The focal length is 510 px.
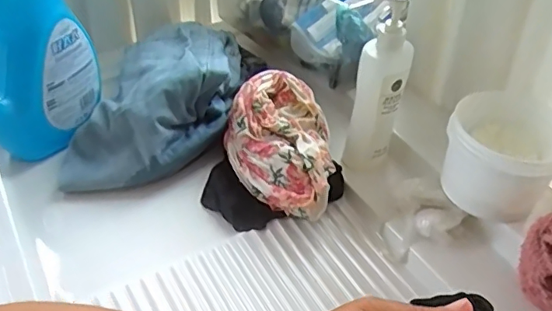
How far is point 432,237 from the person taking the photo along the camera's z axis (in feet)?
1.906

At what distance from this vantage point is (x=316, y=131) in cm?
65.1

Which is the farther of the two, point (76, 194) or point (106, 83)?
point (106, 83)

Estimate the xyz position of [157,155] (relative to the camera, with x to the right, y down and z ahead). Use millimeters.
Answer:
(-149, 0, 644)

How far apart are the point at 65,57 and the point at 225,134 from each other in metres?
0.234

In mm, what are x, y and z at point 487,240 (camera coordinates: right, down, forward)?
(241, 97, 586)

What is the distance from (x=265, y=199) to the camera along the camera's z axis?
621mm

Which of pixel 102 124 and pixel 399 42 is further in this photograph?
pixel 102 124

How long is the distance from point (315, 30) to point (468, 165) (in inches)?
12.57

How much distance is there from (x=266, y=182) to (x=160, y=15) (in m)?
0.488

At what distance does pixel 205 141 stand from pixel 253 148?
92 mm

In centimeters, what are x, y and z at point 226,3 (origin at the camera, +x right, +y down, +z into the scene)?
(-9.2, -28.3, 95.8)

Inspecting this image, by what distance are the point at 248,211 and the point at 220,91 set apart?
188 mm

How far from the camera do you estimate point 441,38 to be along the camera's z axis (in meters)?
0.688

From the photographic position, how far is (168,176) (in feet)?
2.215

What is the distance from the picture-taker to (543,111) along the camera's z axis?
0.589m

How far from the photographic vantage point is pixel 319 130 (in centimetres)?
65.3

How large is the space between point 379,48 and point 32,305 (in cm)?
42.8

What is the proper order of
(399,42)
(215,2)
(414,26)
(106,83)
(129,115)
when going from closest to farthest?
(399,42), (129,115), (414,26), (106,83), (215,2)

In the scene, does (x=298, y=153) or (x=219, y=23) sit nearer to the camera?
(x=298, y=153)

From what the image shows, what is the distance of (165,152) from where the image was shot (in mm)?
650

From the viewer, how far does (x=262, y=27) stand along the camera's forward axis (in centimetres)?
82.9

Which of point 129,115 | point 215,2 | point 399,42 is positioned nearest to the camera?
point 399,42
